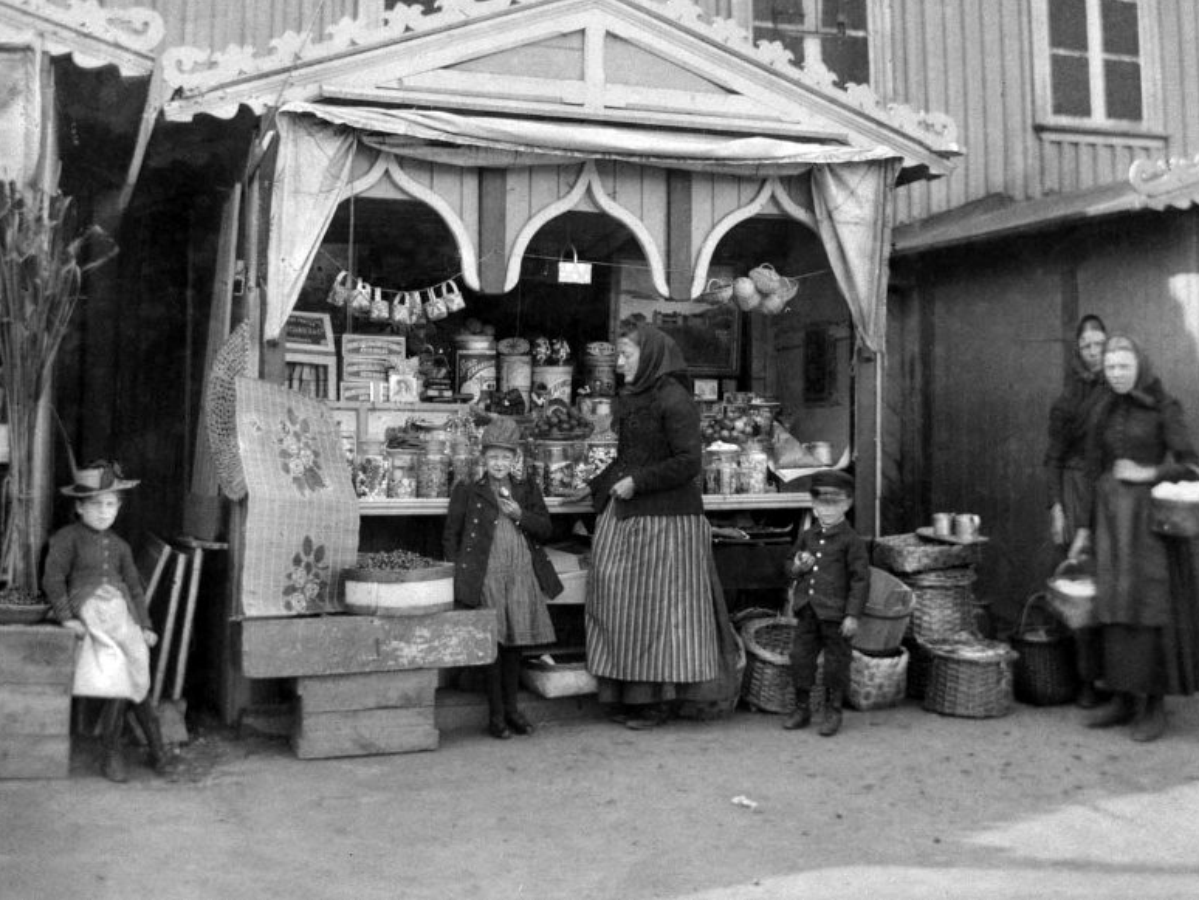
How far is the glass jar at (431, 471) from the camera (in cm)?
709.0
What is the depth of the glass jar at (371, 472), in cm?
700.0
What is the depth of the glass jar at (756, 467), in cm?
764.8
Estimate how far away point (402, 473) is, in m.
7.047
